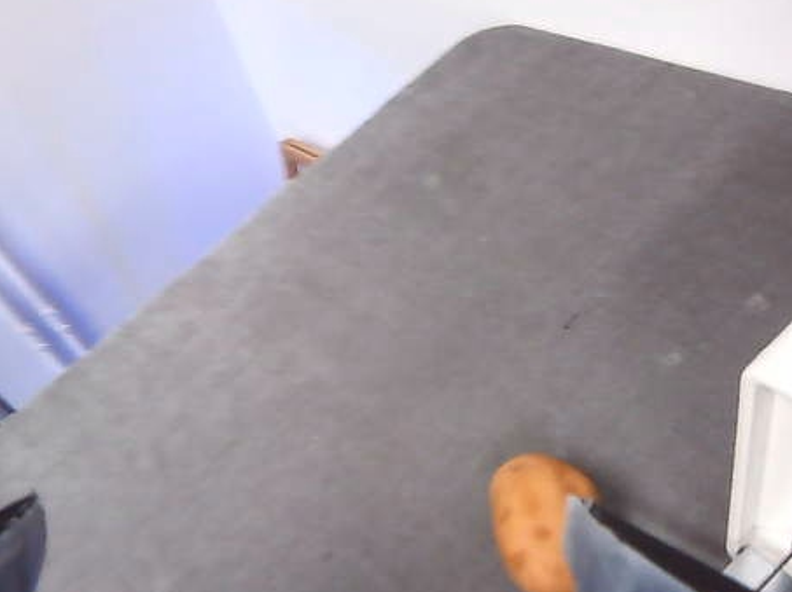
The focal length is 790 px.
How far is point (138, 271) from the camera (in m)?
1.425
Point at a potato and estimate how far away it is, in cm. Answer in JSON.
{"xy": [535, 526], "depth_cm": 43.7}
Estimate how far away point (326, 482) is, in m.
0.555
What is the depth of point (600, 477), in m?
0.490
